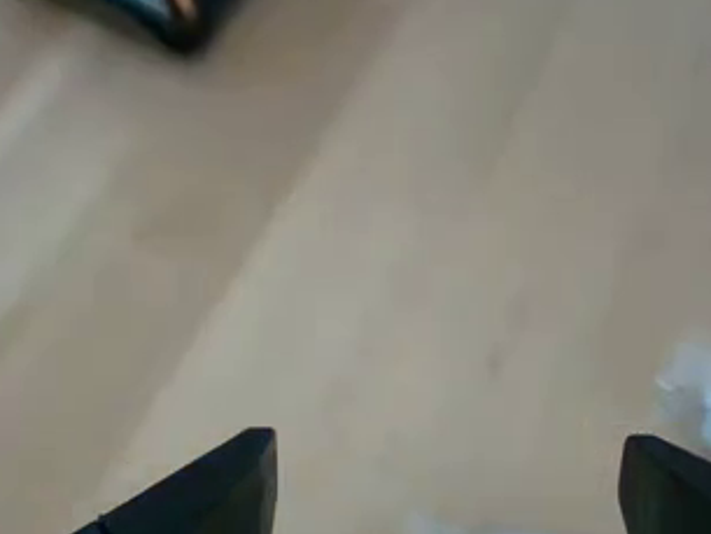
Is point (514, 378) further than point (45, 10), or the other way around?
point (45, 10)

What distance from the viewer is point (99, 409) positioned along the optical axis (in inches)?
7.80

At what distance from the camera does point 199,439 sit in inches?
7.64

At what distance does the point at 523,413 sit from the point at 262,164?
0.342 feet

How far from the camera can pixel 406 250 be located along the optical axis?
0.705 feet

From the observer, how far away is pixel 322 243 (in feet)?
0.710

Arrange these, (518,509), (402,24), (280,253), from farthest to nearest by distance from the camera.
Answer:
(402,24) > (280,253) > (518,509)

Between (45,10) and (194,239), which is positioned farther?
(45,10)

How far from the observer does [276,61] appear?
24.2 cm

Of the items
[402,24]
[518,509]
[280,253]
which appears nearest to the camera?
[518,509]

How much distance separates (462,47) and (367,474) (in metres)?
0.137

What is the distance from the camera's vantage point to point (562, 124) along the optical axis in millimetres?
231

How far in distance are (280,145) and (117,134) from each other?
49 mm

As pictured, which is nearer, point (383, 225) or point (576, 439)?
point (576, 439)

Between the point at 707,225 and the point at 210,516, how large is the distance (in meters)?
0.186

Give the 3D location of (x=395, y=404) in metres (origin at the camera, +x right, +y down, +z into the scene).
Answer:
(0.011, 0.036, 0.197)

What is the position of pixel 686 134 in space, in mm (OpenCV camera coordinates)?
(100, -40, 229)

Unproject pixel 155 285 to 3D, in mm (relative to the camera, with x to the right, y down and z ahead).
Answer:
(-56, 6, 212)

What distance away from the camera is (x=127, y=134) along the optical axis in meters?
0.233

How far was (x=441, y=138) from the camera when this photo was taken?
23.0 cm

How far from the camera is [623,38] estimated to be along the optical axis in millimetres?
243

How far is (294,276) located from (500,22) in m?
0.108

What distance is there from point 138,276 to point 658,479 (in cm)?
15.9
